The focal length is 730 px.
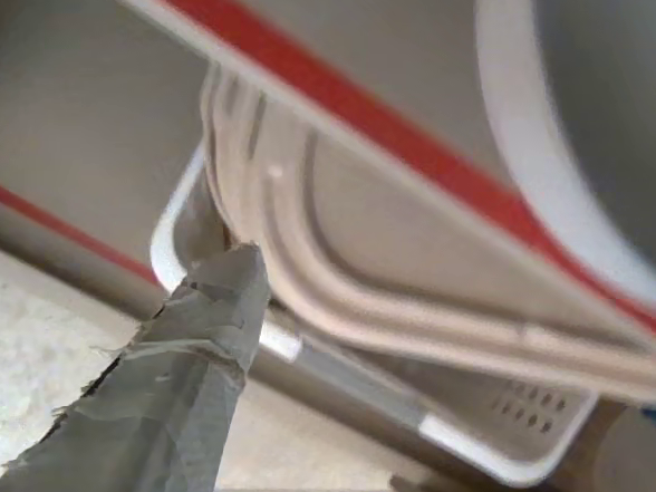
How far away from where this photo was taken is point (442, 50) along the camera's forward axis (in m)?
0.17

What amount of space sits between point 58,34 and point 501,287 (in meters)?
0.40

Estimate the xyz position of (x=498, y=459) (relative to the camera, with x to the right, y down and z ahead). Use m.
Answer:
(0.096, 0.121, 0.397)

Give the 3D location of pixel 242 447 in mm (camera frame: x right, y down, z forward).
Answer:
(-73, 176, 647)

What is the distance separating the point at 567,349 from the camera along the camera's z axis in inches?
10.67

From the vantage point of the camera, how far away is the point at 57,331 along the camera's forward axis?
618 millimetres

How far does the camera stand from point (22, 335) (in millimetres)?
612

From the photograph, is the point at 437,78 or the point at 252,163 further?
the point at 252,163

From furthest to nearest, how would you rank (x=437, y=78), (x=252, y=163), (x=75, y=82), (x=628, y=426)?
1. (x=75, y=82)
2. (x=628, y=426)
3. (x=252, y=163)
4. (x=437, y=78)

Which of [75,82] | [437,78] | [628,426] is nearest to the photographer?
[437,78]

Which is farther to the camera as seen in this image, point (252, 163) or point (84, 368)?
point (84, 368)

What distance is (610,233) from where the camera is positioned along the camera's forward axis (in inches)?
4.35

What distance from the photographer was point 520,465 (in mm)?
399

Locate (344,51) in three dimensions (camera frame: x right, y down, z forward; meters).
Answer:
(0.004, -0.041, 0.162)

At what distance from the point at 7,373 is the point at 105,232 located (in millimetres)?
151

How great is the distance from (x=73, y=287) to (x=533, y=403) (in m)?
0.31

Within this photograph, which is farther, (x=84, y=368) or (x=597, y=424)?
(x=84, y=368)

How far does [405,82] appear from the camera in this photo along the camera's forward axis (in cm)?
16.4

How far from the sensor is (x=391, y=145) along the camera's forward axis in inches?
6.47

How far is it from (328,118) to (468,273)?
0.390ft

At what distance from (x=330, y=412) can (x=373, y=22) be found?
42.7cm

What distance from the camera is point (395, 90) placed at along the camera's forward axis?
164 mm

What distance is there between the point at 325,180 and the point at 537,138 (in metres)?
0.15
